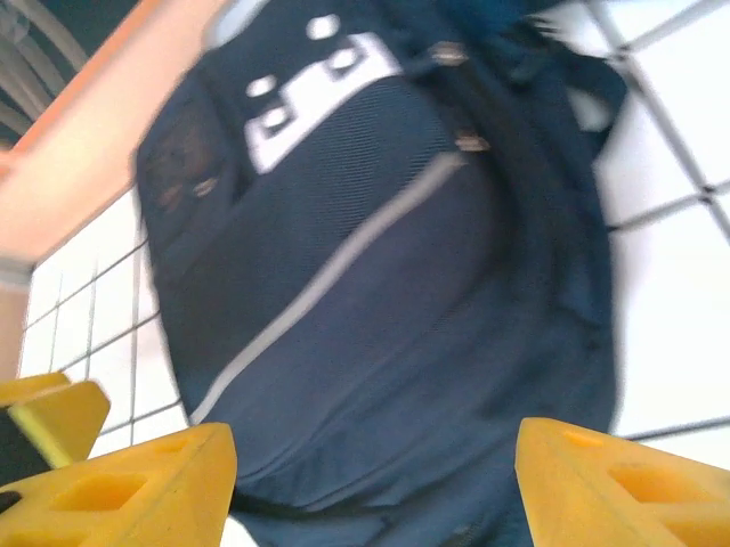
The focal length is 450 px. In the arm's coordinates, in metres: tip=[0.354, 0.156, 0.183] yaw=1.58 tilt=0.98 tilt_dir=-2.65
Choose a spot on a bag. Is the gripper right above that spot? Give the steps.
Bag: pixel (366, 185)
Where the gripper would land: (507, 444)
Offset right in the image ≈ -0.057 m
Offset up in the image ≈ 0.127 m
Image right, in the arm's axes = (cos(yaw), sin(yaw)) = (cos(1.58), sin(1.58)) = (-0.009, 1.000)
Image up, in the arm's axes = (-sin(yaw), cos(yaw)) = (-1.000, -0.009)
Move = offset right · image right + offset up · image up = -0.057 · (-0.009, 1.000) + 0.127 · (-1.000, -0.009) = (-0.126, -0.058) m
Target = tip + move = (0.354, 0.156) + (-0.126, -0.058) = (0.228, 0.098) m
Length of the move = √((-0.126)² + (-0.058)²) = 0.139 m
Lined up (within 0.02 m)? 0.139 ≥ 0.02, so no
